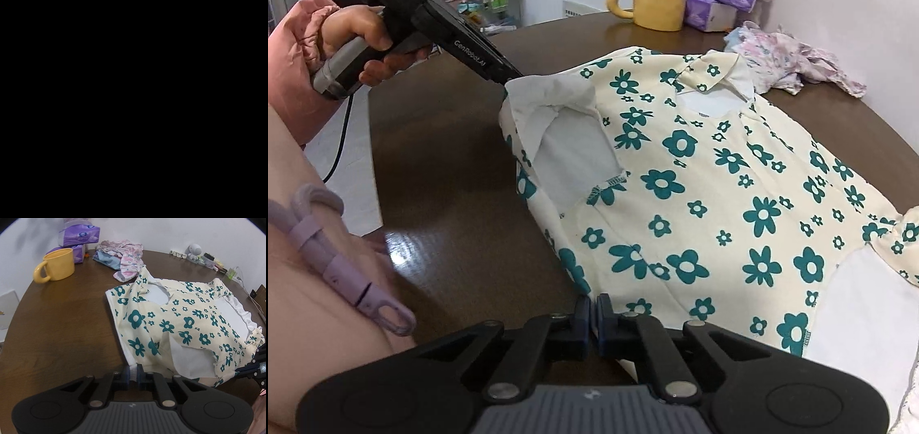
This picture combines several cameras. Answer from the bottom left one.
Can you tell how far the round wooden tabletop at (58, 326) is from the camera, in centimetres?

The camera is 19.3 centimetres from the round wooden tabletop at (58, 326).

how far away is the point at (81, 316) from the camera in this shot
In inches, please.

Estimated at 8.4 inches.

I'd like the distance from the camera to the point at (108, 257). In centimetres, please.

Its depth is about 31.8 centimetres.

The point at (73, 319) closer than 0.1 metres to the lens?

no

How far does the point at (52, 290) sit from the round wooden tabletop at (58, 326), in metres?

Around 0.133 metres.

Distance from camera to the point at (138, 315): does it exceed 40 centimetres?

no

